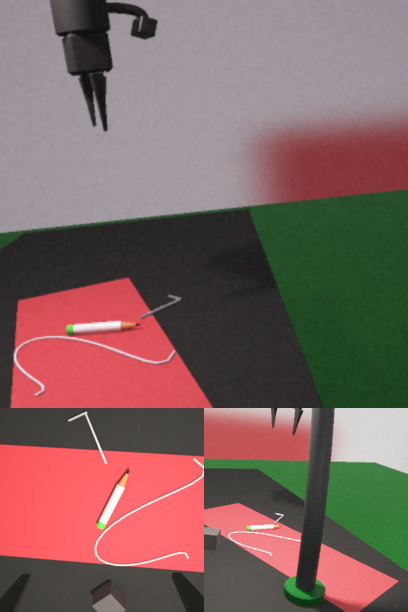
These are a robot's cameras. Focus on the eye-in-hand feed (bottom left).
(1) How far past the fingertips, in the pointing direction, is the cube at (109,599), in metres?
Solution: That'd be 0.250 metres.
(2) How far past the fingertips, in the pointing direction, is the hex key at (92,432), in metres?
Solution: That'd be 0.302 metres.
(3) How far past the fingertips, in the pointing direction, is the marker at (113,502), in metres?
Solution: That'd be 0.284 metres.
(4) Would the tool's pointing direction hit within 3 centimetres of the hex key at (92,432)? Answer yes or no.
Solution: No
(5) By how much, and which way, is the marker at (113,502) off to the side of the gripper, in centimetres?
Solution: Something like 2.1 centimetres right.
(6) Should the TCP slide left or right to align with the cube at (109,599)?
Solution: I'm going with right.
